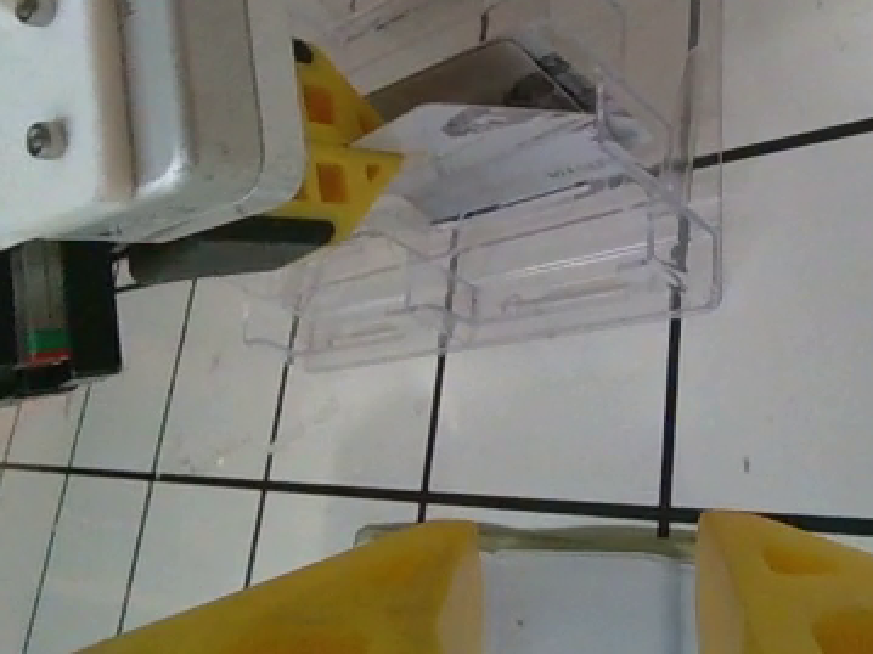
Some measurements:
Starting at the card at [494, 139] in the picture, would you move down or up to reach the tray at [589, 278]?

Down

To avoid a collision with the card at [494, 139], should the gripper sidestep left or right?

Right

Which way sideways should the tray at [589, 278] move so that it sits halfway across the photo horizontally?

Left

